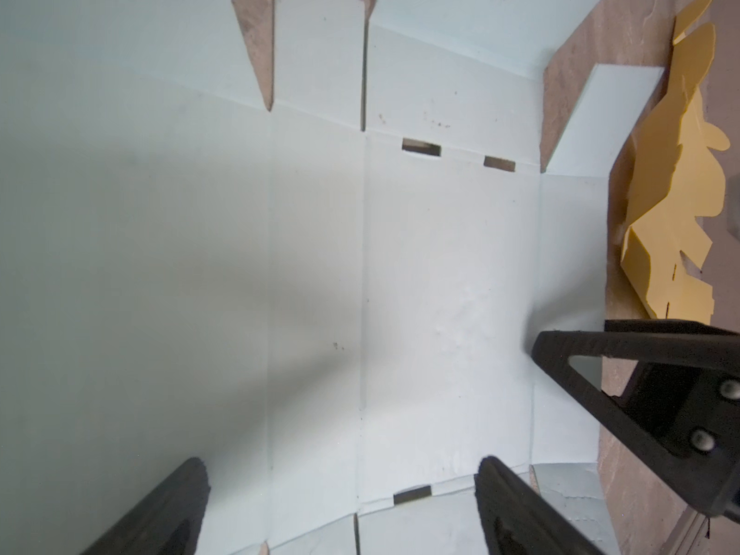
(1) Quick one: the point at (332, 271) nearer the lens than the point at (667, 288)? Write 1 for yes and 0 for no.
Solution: 1
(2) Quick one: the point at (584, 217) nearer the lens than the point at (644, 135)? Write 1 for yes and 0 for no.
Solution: 1
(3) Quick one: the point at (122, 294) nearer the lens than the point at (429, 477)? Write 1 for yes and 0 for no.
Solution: 1
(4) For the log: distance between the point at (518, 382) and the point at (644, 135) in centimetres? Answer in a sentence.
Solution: The segment joining the point at (518, 382) and the point at (644, 135) has a length of 23.9 centimetres.
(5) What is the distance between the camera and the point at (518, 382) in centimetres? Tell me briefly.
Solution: The point at (518, 382) is at a depth of 17.3 centimetres.
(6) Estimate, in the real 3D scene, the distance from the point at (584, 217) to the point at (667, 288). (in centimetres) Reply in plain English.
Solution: Straight-line distance, the point at (584, 217) to the point at (667, 288): 27.0 centimetres.
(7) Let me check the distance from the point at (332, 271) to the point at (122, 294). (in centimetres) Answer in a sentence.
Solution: The point at (122, 294) lies at a distance from the point at (332, 271) of about 6.7 centimetres.
